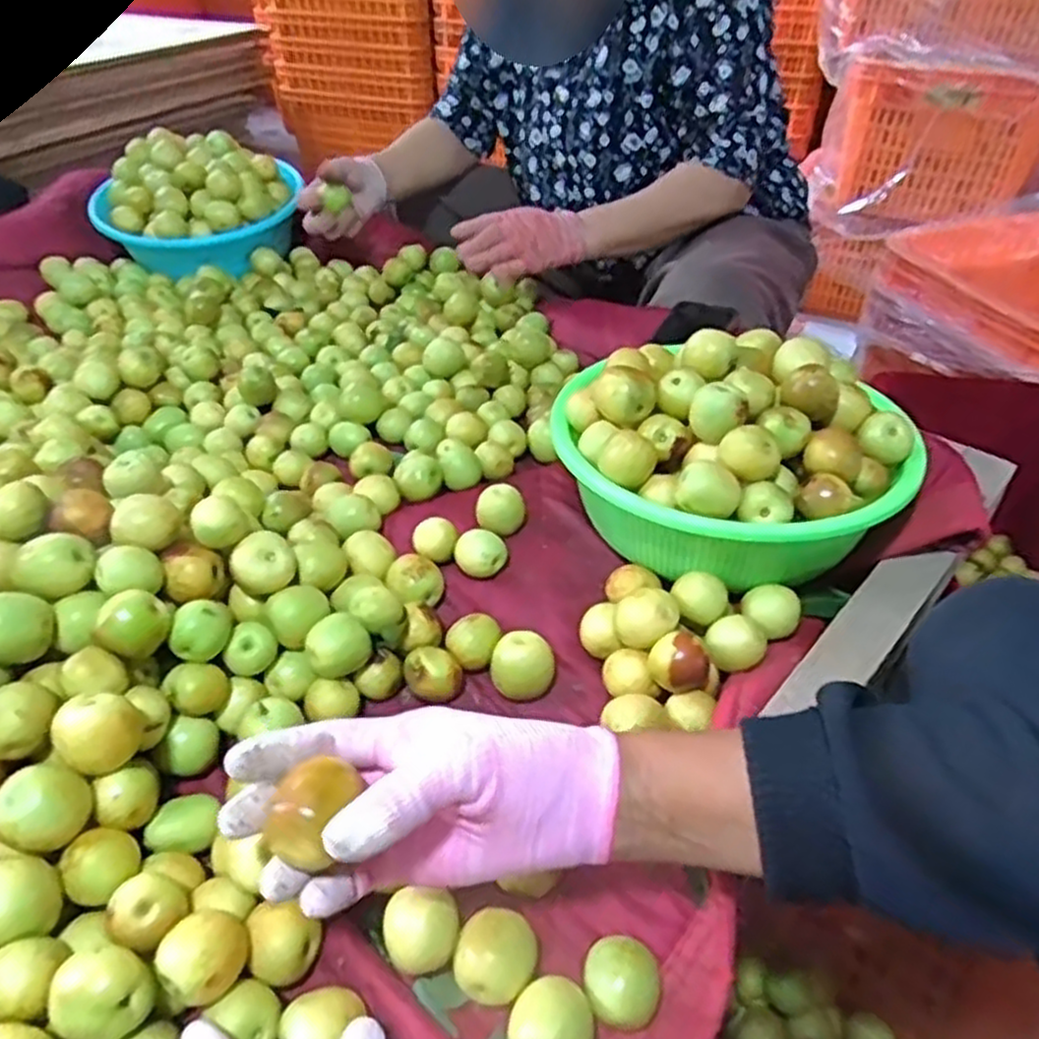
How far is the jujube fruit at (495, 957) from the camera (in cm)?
38.5
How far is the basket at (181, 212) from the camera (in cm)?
102.7
